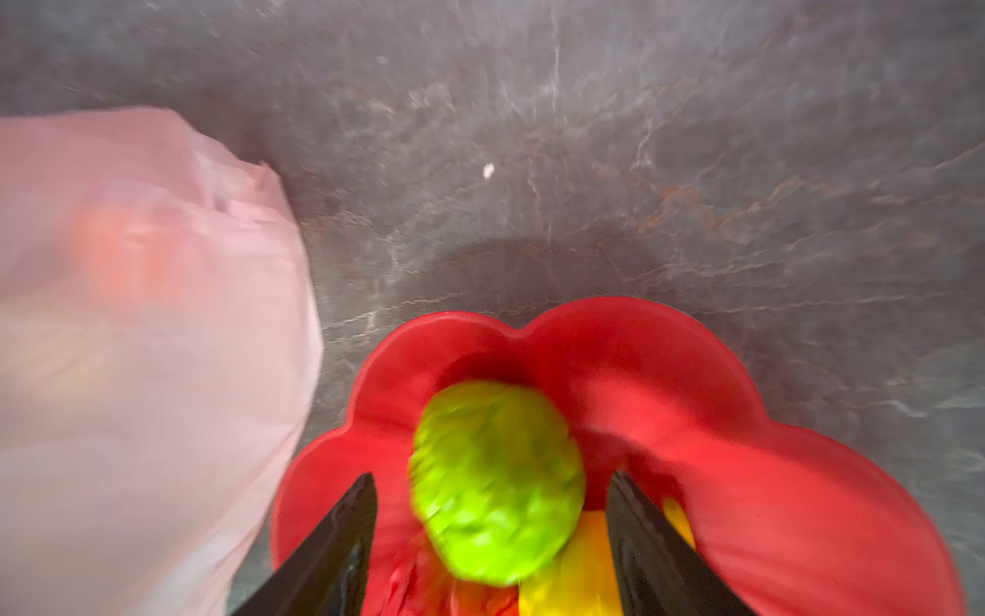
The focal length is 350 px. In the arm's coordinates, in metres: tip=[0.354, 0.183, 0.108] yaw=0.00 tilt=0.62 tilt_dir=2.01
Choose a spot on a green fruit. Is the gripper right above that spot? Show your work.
Green fruit: at (495, 480)
Spot straight below the gripper: (505, 463)
Offset right in the picture ≈ -0.003 m
Offset up in the picture ≈ -0.005 m
Picture right, in the arm's axes = (cos(yaw), sin(yaw)) = (cos(0.00), sin(0.00)) = (1.000, 0.000)
Picture up, in the arm's axes = (-sin(yaw), cos(yaw)) = (0.000, 1.000)
Move = offset right * picture right + offset up * picture up = -0.003 * (1.000, 0.000) + (-0.005) * (0.000, 1.000) = (-0.003, -0.005) m
Goal = tip + move = (0.354, 0.183) + (-0.003, -0.005) = (0.351, 0.178) m
Length of the move = sqrt((-0.003)^2 + (-0.005)^2) = 0.006 m
Lined up (within 0.02 m)? 0.006 < 0.02, so yes
